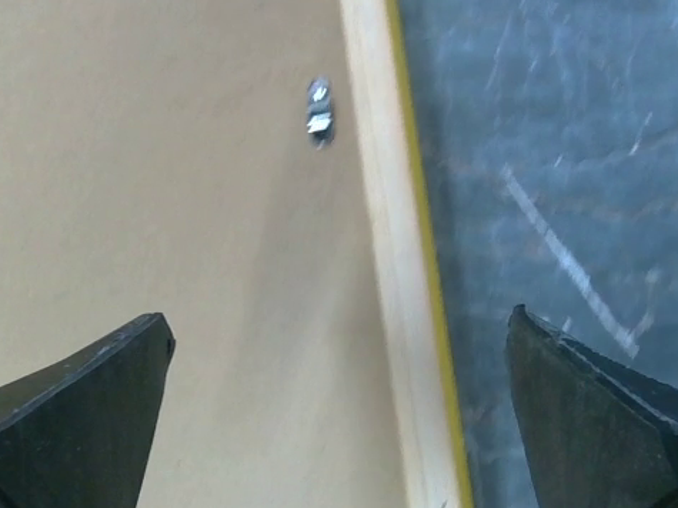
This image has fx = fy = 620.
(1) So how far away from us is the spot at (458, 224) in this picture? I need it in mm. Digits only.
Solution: 204
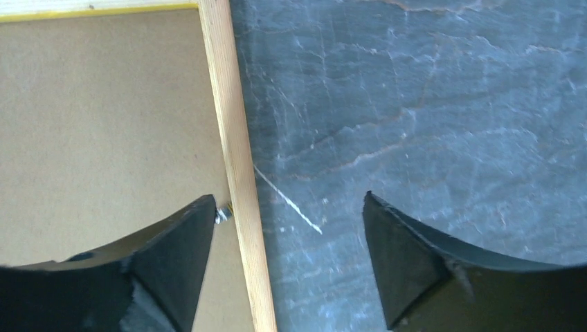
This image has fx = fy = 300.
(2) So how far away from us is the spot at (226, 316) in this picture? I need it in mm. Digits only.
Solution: 215
